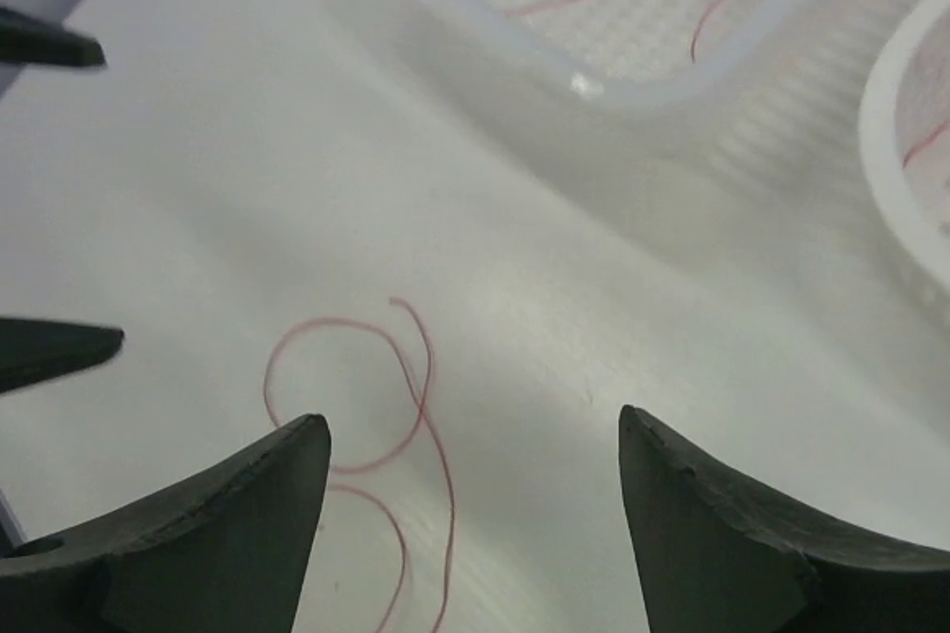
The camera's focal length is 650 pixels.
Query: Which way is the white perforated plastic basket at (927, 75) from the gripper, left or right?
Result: Right.
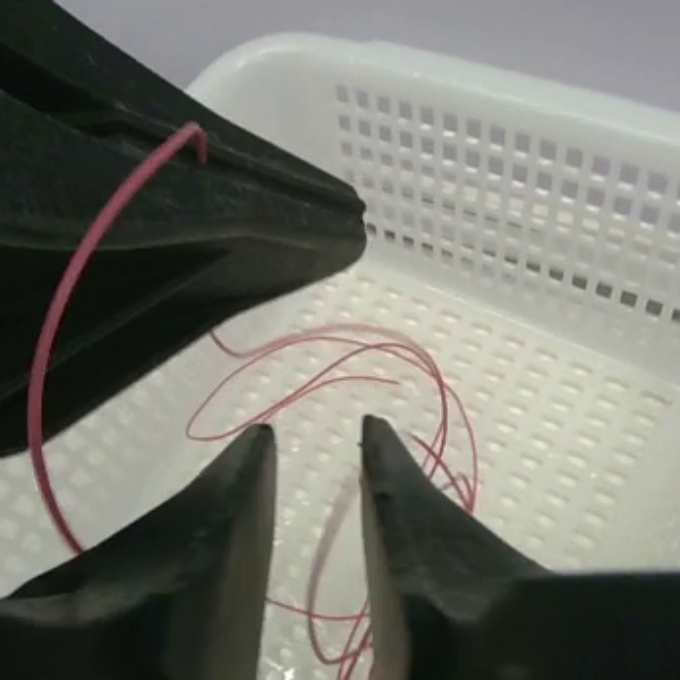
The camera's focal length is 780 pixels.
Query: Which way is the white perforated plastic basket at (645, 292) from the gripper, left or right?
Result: Right.
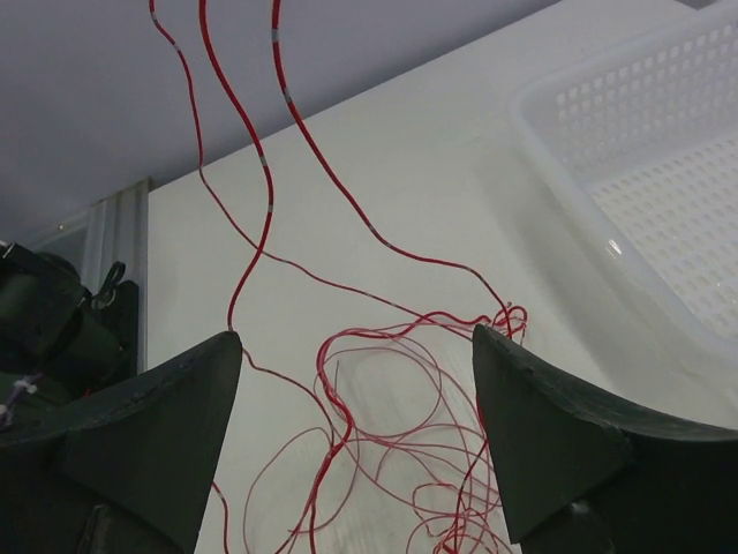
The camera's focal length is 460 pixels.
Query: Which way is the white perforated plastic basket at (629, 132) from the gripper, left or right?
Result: Right.
